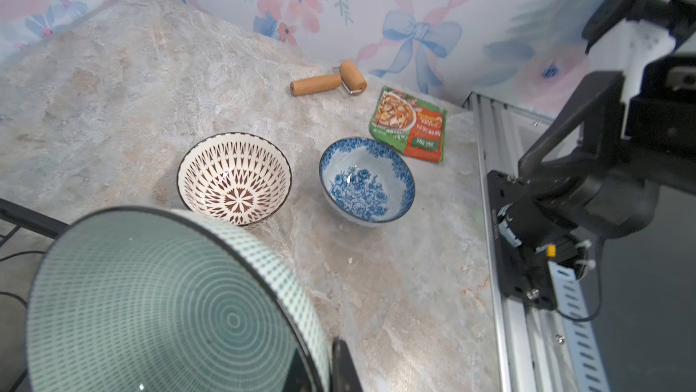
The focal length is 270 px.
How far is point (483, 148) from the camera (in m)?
0.48
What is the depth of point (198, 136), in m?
0.37
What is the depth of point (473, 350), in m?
0.30
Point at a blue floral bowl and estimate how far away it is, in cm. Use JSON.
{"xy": [367, 182], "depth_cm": 37.1}
